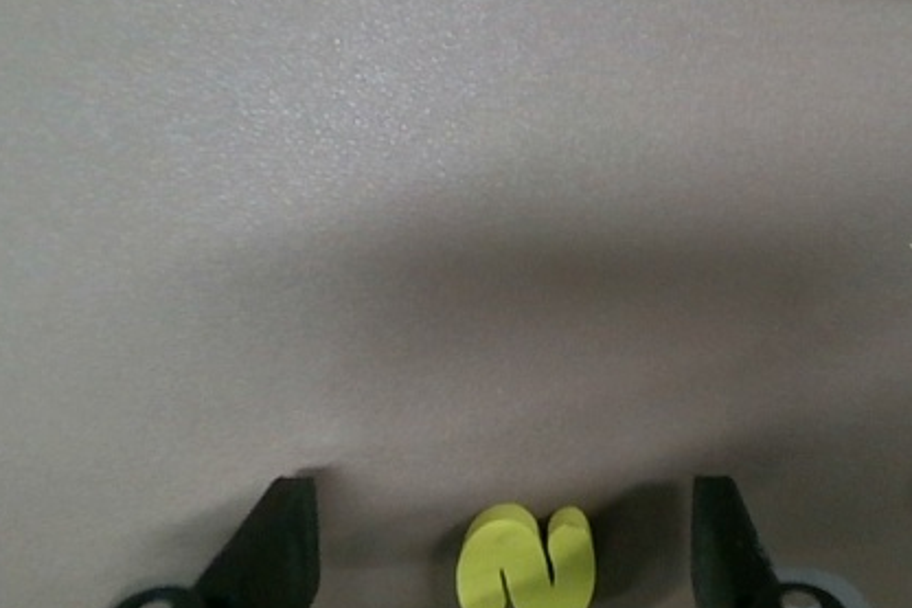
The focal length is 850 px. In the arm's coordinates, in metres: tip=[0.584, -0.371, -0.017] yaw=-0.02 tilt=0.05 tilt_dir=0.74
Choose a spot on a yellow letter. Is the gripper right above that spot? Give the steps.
Yellow letter: pixel (503, 558)
Where the gripper would land: (503, 511)
Offset right in the picture ≈ 0.000 m
Offset up in the picture ≈ -0.002 m
Picture right, in the arm's axes = (cos(yaw), sin(yaw)) = (cos(-0.02), sin(-0.02)) = (1.000, -0.020)
Picture up, in the arm's axes = (-sin(yaw), cos(yaw)) = (0.020, 1.000)
Move = offset right × picture right + offset up × picture up = 0.000 × (1.000, -0.020) + (-0.002) × (0.020, 1.000) = (0.000, -0.002) m
Goal = tip + move = (0.584, -0.371) + (0.000, -0.002) = (0.584, -0.373) m
Distance to move = √(0.000² + (-0.002)²) = 0.002 m
Lined up (within 0.02 m)? 0.002 < 0.02, so yes
